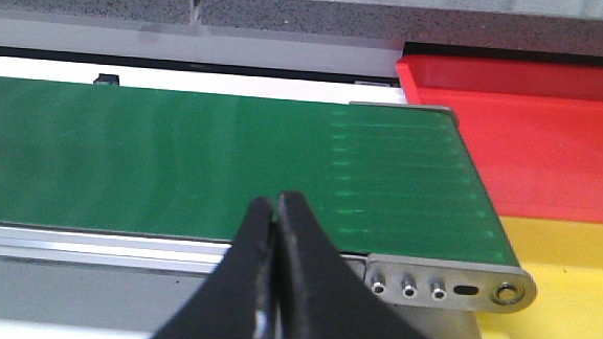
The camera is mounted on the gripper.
Operator: How far forward of the tool tip is the yellow tray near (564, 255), along the tool axis?
Robot: ~7.3 inches
Operator: Shift needed to aim at the yellow tray, excluding any forward motion?
Robot: 7.3 inches right; 5.8 inches down
